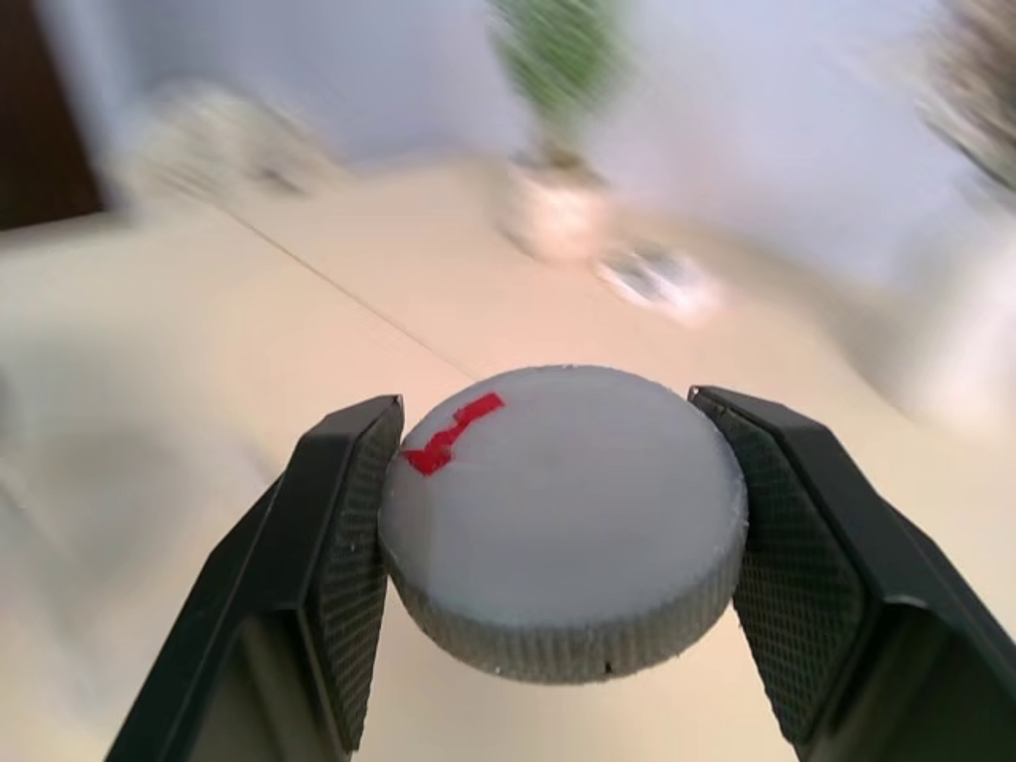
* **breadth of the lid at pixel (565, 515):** 4 centimetres
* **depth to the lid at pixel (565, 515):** 8 centimetres
